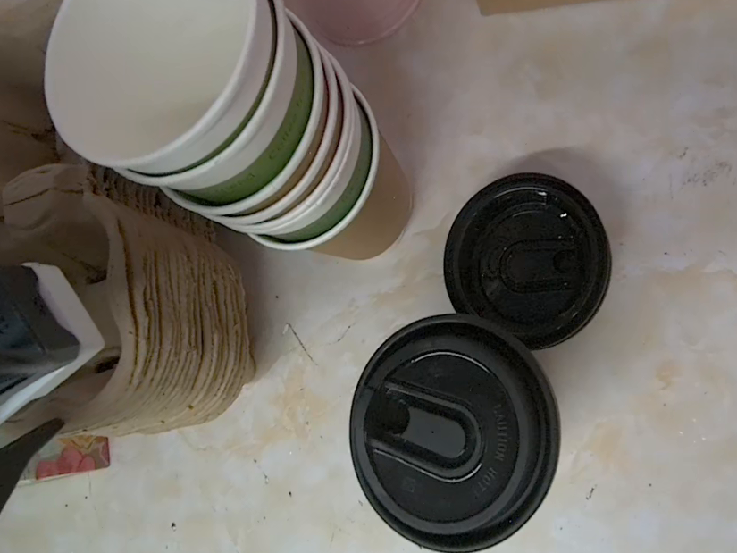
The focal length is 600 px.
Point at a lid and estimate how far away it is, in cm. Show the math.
Pixel: (453, 411)
Opposite edges: (349, 433), (558, 433)
Apparent size = 558 - 349 = 209 px
Physical size ≈ 8.3 cm
Distance from the camera = focal length · physical size / apparent size = 600 · 8.3 / 209 = 23.8 cm
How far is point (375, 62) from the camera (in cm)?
41.0
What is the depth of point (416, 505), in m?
0.237
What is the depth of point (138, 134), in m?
0.211
